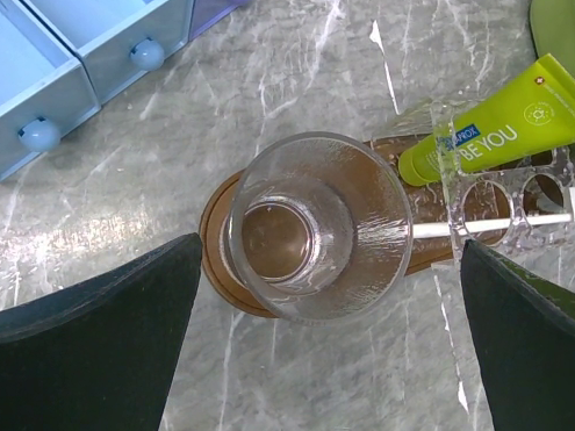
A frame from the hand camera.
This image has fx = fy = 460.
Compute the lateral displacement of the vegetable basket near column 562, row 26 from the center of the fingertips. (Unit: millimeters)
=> right: 190 millimetres
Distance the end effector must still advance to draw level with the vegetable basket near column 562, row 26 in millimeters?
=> around 285 millimetres
